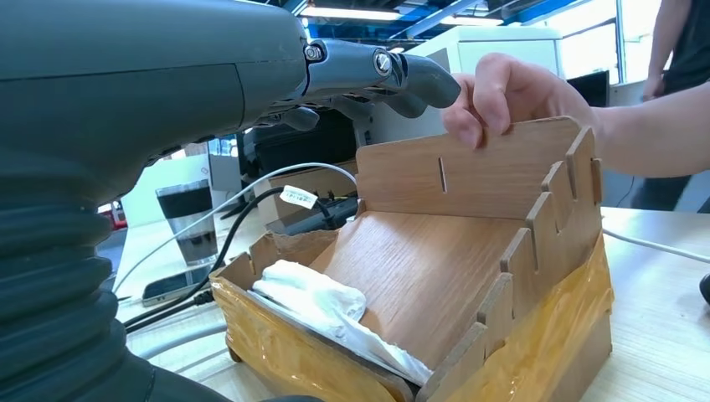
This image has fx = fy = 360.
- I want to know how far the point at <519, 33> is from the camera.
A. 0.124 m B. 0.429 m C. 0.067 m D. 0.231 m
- B.
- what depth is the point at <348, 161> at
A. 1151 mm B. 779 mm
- B.
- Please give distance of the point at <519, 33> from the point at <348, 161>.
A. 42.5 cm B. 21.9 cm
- A.
